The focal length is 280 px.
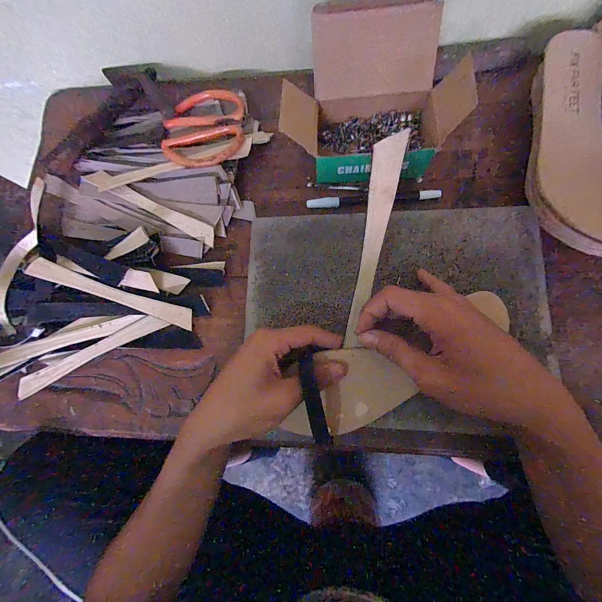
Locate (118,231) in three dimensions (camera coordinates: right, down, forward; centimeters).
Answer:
(-21.9, -8.4, 33.8)

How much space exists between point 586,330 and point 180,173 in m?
0.451

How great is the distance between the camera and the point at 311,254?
0.304 meters

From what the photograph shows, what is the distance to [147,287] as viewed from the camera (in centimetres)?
29.7

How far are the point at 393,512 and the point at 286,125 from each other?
0.741 m

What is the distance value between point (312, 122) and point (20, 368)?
0.408 metres

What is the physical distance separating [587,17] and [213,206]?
1.467 ft

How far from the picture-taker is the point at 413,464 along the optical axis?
0.633 m

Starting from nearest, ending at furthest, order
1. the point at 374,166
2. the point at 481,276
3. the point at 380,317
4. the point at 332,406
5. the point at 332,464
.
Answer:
the point at 374,166 → the point at 380,317 → the point at 332,406 → the point at 481,276 → the point at 332,464

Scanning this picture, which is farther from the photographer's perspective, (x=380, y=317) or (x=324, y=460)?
(x=324, y=460)

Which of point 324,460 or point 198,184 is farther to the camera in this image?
point 324,460

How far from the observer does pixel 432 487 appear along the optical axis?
619mm

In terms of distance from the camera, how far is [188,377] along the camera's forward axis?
0.310 meters

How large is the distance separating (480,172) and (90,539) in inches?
24.10

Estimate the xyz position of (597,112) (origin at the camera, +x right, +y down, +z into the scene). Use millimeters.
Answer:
(283, -181, 274)

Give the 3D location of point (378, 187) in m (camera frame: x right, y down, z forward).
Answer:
(0.052, -0.077, 0.191)

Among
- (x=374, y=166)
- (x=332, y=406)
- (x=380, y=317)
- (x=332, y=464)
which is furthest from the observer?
(x=332, y=464)

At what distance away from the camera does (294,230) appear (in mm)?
309

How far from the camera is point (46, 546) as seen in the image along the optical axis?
0.302 metres

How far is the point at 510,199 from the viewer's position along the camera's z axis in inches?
11.74

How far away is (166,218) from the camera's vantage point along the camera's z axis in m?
0.323

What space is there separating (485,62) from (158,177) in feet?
1.292

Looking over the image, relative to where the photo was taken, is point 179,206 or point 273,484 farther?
point 273,484
